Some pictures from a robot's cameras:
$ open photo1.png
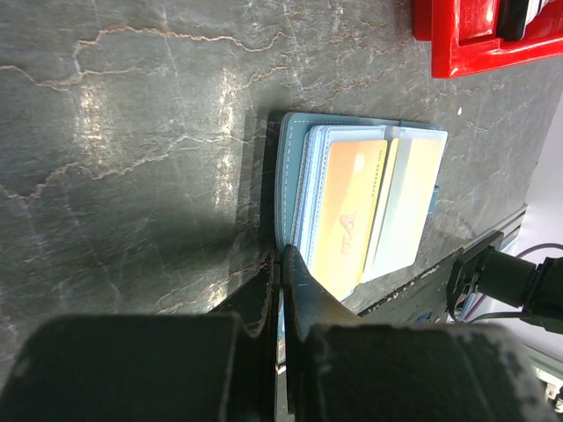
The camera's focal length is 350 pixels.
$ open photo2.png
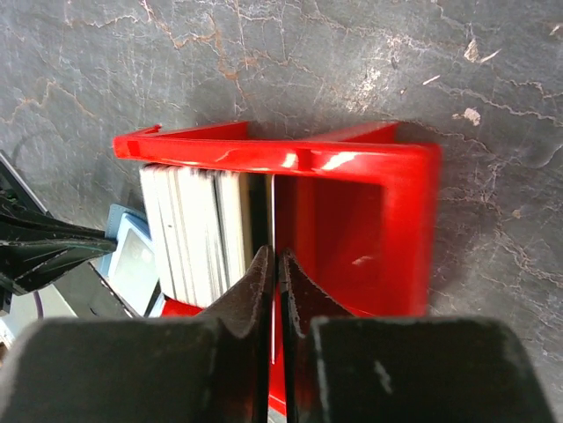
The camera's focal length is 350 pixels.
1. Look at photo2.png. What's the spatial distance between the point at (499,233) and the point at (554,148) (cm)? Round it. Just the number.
4
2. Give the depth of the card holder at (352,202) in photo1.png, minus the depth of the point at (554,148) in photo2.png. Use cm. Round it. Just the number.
4
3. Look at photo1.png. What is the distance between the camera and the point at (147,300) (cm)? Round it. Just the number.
12
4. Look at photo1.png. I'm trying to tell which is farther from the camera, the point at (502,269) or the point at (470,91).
point at (502,269)
